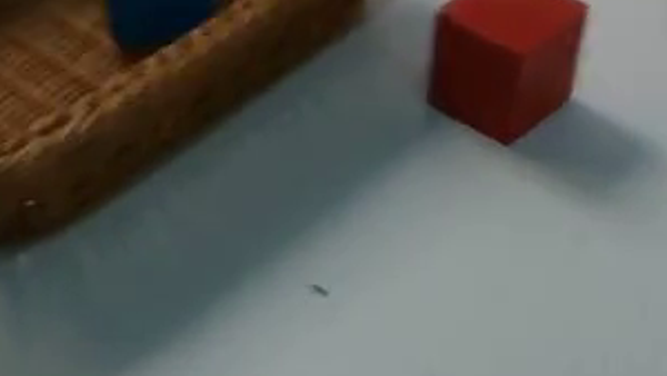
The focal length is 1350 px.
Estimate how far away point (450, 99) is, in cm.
61.7
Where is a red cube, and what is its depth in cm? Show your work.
Location: (508, 32)
Edge pixels: (438, 20), (571, 87)
Size in the image = √((571 - 438)² + (87 - 20)²) = 149 px
Actual size ≈ 7.0 cm
Distance = focal length × actual size / size in the image = 1350 × 7.0 / 149 = 63.4 cm
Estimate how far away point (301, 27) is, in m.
0.630
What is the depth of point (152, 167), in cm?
60.1
